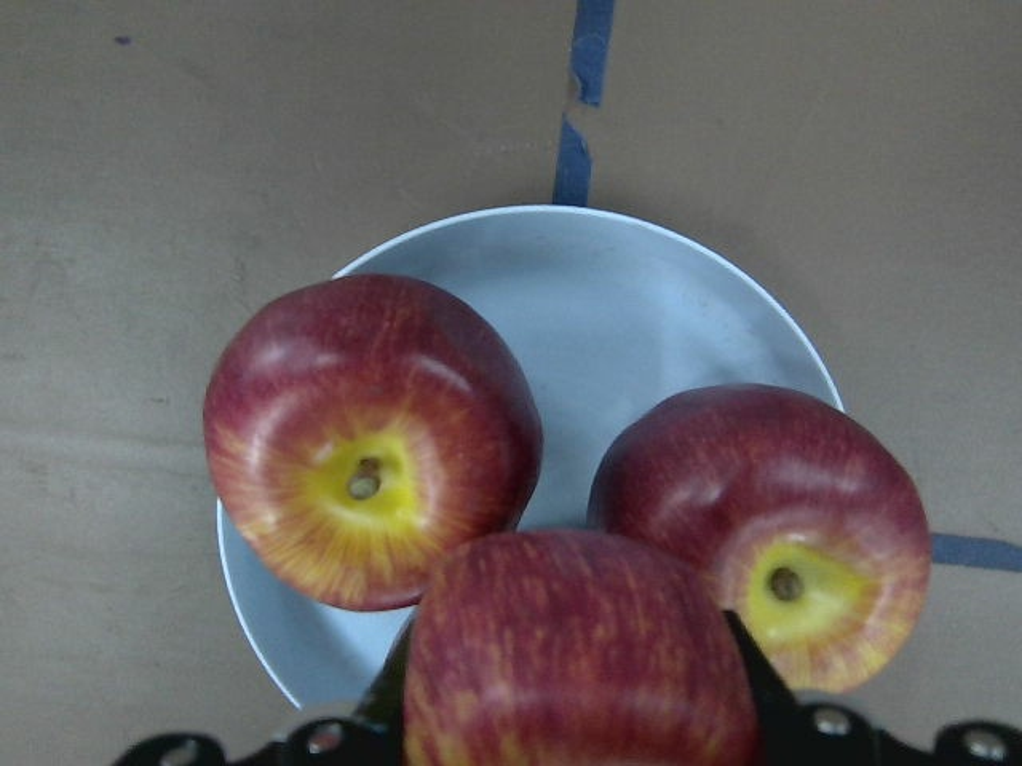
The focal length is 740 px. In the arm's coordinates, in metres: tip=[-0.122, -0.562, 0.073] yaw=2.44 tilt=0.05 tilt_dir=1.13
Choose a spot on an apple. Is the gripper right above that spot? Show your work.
Apple: pixel (575, 655)
Going straight down, the gripper lands at: (551, 536)
Offset right in the picture: about -0.001 m
Offset up in the picture: about 0.025 m (measured parallel to the ground, though from here the point appears below the landing spot)
Picture right, in the arm's axes = (cos(yaw), sin(yaw)) = (cos(2.44), sin(2.44)) = (-0.764, 0.645)
Picture up, in the arm's axes = (-sin(yaw), cos(yaw)) = (-0.645, -0.764)
Move = offset right * picture right + offset up * picture up = -0.001 * (-0.764, 0.645) + 0.025 * (-0.645, -0.764) = (-0.015, -0.020) m
Goal = tip + move = (-0.122, -0.562) + (-0.015, -0.020) = (-0.137, -0.582) m
Length of the move = sqrt((-0.015)^2 + (-0.020)^2) = 0.025 m
Lined up (within 0.02 m)? 0.025 >= 0.02, so no
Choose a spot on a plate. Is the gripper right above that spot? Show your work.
Plate: pixel (639, 319)
Going straight down, the gripper lands at: (551, 536)
Offset right in the picture: about 0.027 m
Offset up in the picture: about 0.067 m
Picture right, in the arm's axes = (cos(yaw), sin(yaw)) = (cos(2.44), sin(2.44)) = (-0.764, 0.645)
Picture up, in the arm's axes = (-sin(yaw), cos(yaw)) = (-0.645, -0.764)
Move = offset right * picture right + offset up * picture up = 0.027 * (-0.764, 0.645) + 0.067 * (-0.645, -0.764) = (-0.064, -0.034) m
Goal = tip + move = (-0.122, -0.562) + (-0.064, -0.034) = (-0.186, -0.596) m
Length of the move = sqrt((-0.064)^2 + (-0.034)^2) = 0.072 m
Lined up (within 0.02 m)? 0.072 >= 0.02, so no
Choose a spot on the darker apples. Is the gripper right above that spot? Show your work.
Darker apples: pixel (371, 438)
Going straight down, the gripper lands at: (551, 536)
Offset right in the picture: about -0.040 m
Offset up in the picture: about 0.049 m
Picture right, in the arm's axes = (cos(yaw), sin(yaw)) = (cos(2.44), sin(2.44)) = (-0.764, 0.645)
Picture up, in the arm's axes = (-sin(yaw), cos(yaw)) = (-0.645, -0.764)
Move = offset right * picture right + offset up * picture up = -0.040 * (-0.764, 0.645) + 0.049 * (-0.645, -0.764) = (-0.001, -0.063) m
Goal = tip + move = (-0.122, -0.562) + (-0.001, -0.063) = (-0.123, -0.625) m
Length of the move = sqrt((-0.001)^2 + (-0.063)^2) = 0.063 m
Lined up (within 0.02 m)? 0.063 >= 0.02, so no
